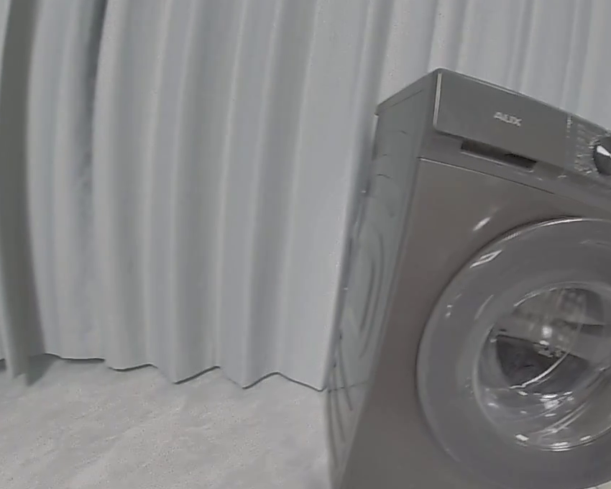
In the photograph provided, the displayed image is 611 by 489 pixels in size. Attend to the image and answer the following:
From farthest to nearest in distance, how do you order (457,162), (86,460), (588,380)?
(86,460), (588,380), (457,162)

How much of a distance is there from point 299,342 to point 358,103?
2.226 feet

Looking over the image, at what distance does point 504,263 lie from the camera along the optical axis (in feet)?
1.604

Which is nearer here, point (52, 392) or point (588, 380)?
point (588, 380)

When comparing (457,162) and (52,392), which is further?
(52,392)

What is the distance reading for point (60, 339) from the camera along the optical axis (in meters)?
0.988

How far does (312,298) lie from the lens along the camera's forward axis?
40.95 inches

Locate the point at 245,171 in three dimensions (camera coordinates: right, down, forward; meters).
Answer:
(-0.151, -0.186, 0.949)

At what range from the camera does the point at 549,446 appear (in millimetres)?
504

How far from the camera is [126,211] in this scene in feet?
3.164

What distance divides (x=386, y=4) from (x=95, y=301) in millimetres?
1123

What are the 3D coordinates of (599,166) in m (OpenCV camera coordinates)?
(0.437, -0.136, 0.474)

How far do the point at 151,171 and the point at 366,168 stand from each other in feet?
1.820

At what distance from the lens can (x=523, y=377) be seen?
696mm

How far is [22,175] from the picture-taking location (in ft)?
2.788

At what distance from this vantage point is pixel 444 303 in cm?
51.1

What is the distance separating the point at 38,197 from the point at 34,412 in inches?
22.86
